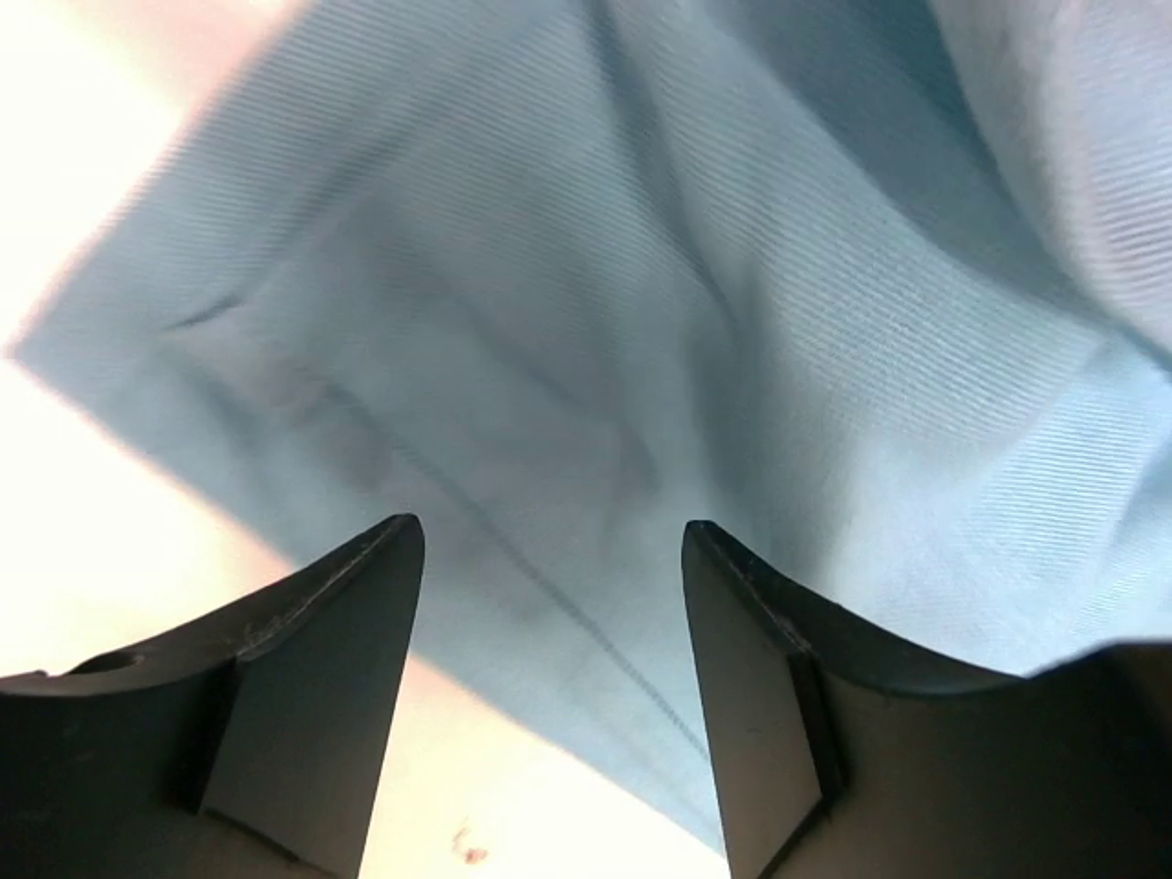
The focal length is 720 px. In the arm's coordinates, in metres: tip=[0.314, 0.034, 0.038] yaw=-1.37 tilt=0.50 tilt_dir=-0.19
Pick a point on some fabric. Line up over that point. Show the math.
Fabric: at (563, 279)
Going straight down, the gripper lands at: (534, 479)
Offset right in the image ≈ 0.008 m
Offset up in the image ≈ 0.047 m
Image right, in the arm's axes = (cos(yaw), sin(yaw)) = (cos(-1.37), sin(-1.37)) = (0.199, -0.980)
Image up, in the arm's axes = (-sin(yaw), cos(yaw)) = (0.980, 0.199)
Move = offset right × image right + offset up × image up = 0.008 × (0.199, -0.980) + 0.047 × (0.980, 0.199) = (0.048, 0.002) m
New position = tip + move = (0.314, 0.034) + (0.048, 0.002) = (0.362, 0.036) m
Length of the move = √(0.048² + 0.002²) = 0.048 m
Lined up to begin with (within 0.02 m)? 0.048 ≥ 0.02, so no
